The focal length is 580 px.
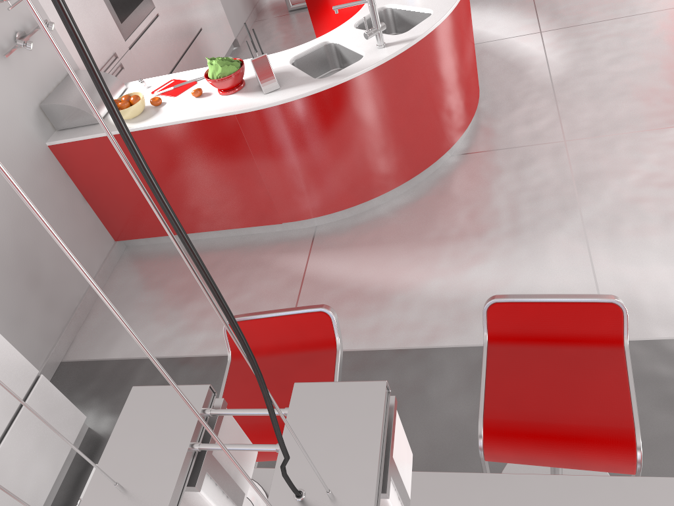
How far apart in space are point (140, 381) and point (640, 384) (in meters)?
2.36

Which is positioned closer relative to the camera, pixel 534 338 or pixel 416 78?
pixel 534 338

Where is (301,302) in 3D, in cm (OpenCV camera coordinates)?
(-19, 27, 316)

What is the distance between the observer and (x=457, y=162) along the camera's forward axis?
12.1 feet

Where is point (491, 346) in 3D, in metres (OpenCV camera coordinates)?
(0.47, 0.28, 1.76)

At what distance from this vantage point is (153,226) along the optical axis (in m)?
3.74

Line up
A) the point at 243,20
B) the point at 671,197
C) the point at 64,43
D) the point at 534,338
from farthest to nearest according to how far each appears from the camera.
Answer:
the point at 243,20 > the point at 64,43 > the point at 671,197 > the point at 534,338

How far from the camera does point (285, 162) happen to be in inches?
127

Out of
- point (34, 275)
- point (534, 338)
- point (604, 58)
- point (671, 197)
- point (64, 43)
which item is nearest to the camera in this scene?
point (534, 338)

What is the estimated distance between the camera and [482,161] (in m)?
3.62

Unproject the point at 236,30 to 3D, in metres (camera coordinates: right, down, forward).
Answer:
(-1.04, -2.29, 6.03)

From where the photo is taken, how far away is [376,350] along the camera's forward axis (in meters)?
2.79

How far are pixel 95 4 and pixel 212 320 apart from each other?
2.33 meters

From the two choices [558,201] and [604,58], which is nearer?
[558,201]

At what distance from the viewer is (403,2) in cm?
347

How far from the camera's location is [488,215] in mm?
3258

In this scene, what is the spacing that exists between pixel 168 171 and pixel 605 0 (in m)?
3.74

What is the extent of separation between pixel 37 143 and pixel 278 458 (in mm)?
3310

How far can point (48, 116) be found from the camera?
11.1 feet

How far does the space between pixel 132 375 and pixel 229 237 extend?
1067 mm

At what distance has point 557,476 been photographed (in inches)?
46.9

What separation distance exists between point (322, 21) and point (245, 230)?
1857 mm

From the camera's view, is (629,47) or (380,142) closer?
(380,142)
